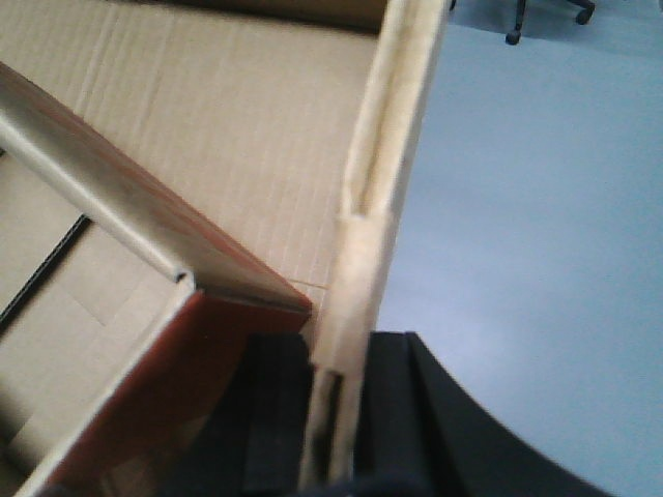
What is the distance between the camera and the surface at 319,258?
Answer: 26.2 cm.
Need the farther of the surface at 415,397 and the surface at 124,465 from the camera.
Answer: The surface at 124,465.
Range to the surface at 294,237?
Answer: 27.0 cm.
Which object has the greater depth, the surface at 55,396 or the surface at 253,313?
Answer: The surface at 55,396.
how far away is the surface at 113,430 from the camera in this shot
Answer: 14.4 cm.
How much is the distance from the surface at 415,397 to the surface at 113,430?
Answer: 9.6 cm.
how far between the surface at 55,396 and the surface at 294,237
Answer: 15.0 cm.
